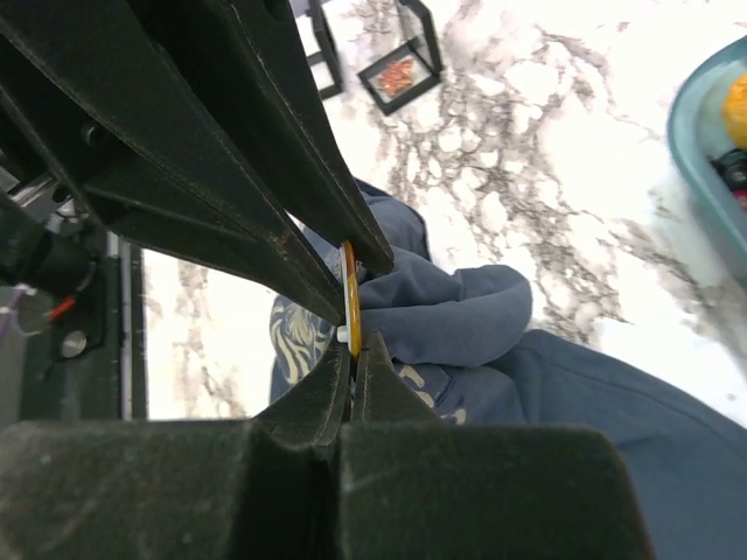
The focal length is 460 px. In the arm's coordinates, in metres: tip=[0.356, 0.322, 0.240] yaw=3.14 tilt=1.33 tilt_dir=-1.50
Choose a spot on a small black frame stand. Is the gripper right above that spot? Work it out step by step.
Small black frame stand: at (400, 76)
Spot straight below the gripper: (357, 342)
Gap right in the picture ≈ -0.028 m, after correcting for the viewing angle (in raw pixels, the point is right of the landing spot)
Gap up in the picture ≈ 0.358 m
Picture right, in the arm's axes = (cos(yaw), sin(yaw)) = (cos(3.14), sin(3.14)) = (-1.000, 0.002)
Picture up, in the arm's axes = (-sin(yaw), cos(yaw)) = (-0.002, -1.000)
Move = gap right × picture right + gap up × picture up = -0.028 × (-1.000, 0.002) + 0.358 × (-0.002, -1.000) = (0.027, -0.358) m
Target = tip + move = (0.356, 0.322) + (0.027, -0.358) = (0.383, -0.036) m
Length of the move = √(0.027² + (-0.358)²) = 0.359 m
Lined up (within 0.02 m)? 0.359 ≥ 0.02, so no
